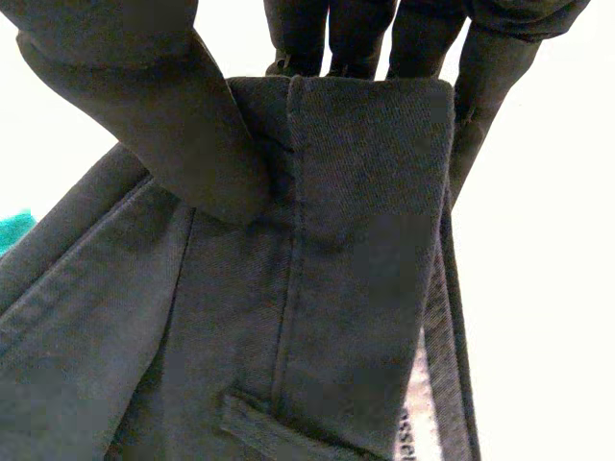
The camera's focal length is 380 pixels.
Operator: Can you estimate how far point (508, 153) is from point (589, 273) in cm? Use a full sentence.
Robot: In the real scene, point (589, 273) and point (508, 153) are separated by 21.2 centimeters, point to point.
Operator: Depth of point (491, 373) from the viewer in cm? Use a full sentence.
Robot: The distance from the camera to point (491, 373) is 58.9 centimeters.
Operator: What distance separates point (554, 251) from point (491, 373) in cm? Use a full sentence.
Robot: The segment joining point (554, 251) and point (491, 373) has a length of 21.2 centimeters.
Operator: At what distance from the camera does point (544, 250) appear in cm? Use a full sentence.
Robot: Measured from the camera, point (544, 250) is 57.2 centimeters away.
